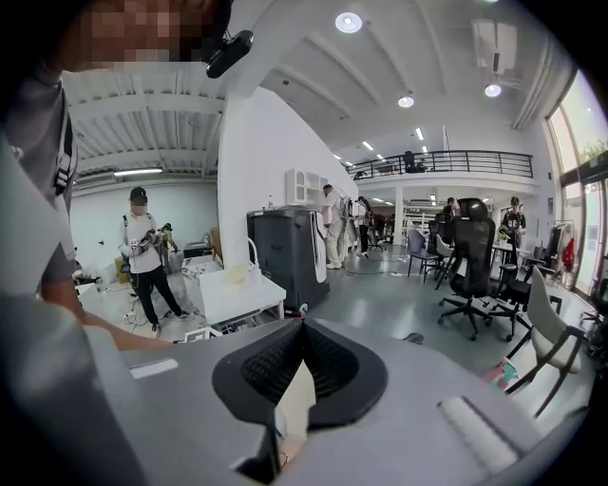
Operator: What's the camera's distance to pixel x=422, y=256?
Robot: About 1971 mm
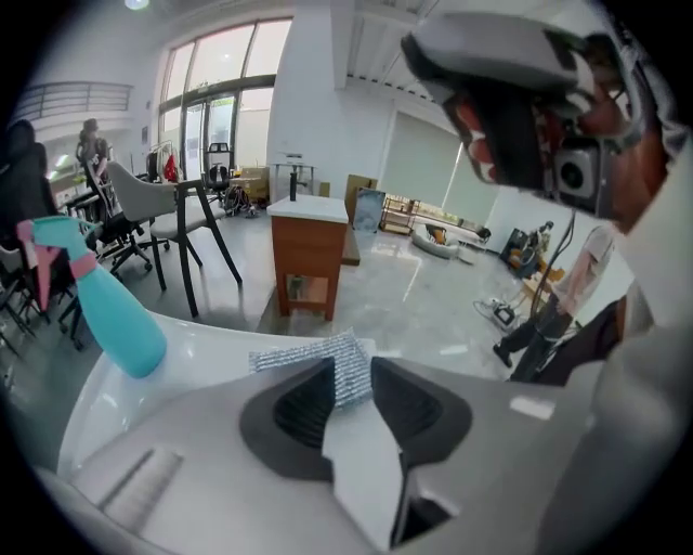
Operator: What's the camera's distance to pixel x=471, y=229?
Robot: About 4279 mm
